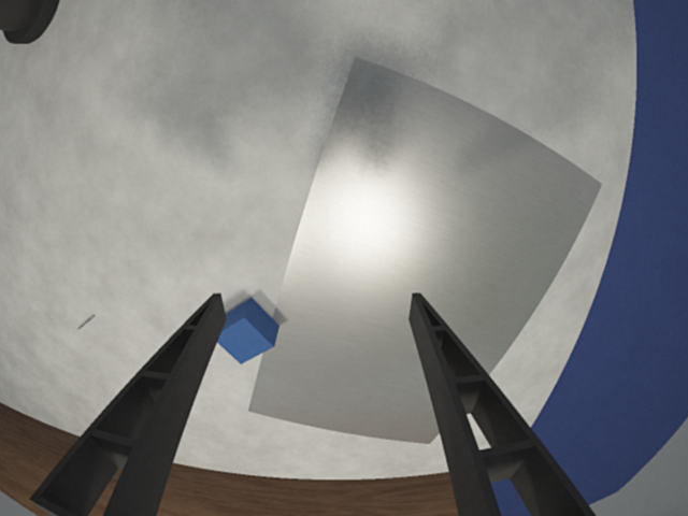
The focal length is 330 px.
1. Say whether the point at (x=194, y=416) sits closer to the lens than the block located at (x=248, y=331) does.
no
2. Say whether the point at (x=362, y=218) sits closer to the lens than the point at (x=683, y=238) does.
yes
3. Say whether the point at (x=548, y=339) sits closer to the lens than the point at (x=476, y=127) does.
no
